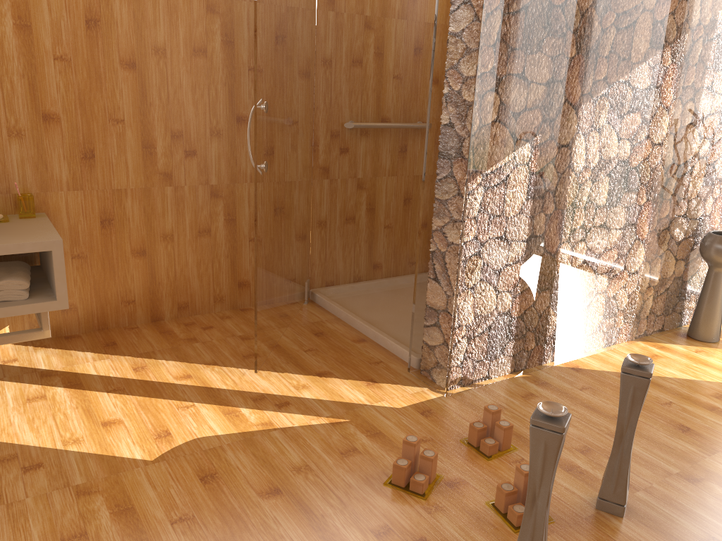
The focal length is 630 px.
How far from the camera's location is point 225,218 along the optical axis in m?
3.09

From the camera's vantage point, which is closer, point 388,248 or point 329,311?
point 329,311

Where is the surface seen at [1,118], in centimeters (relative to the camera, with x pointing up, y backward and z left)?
(60, -247, 142)

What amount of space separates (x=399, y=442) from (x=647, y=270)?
160 centimetres

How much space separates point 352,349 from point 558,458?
149 cm

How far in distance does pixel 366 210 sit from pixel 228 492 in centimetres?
201

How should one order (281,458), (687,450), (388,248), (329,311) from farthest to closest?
(388,248)
(329,311)
(687,450)
(281,458)

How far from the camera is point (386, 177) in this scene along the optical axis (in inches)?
139

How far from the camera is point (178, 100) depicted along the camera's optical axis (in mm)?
2814

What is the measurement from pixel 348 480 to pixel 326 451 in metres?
0.17

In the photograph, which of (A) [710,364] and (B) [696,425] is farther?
(A) [710,364]

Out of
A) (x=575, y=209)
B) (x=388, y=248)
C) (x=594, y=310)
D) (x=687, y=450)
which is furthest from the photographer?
(x=388, y=248)

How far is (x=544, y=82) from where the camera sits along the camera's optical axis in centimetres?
228

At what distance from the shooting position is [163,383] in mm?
2442

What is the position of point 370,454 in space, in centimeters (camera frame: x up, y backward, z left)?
(-60, -205, -3)

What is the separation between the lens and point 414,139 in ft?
11.7

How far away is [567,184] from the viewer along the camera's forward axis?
98.1 inches

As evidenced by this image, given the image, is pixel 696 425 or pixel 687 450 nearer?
pixel 687 450

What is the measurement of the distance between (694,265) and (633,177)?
0.79 m

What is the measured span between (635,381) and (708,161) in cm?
179

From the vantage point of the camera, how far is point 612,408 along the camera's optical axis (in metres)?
2.42

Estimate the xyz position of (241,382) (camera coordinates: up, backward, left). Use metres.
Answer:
(-0.45, -2.48, 0.47)

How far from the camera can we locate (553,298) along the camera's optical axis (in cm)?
264
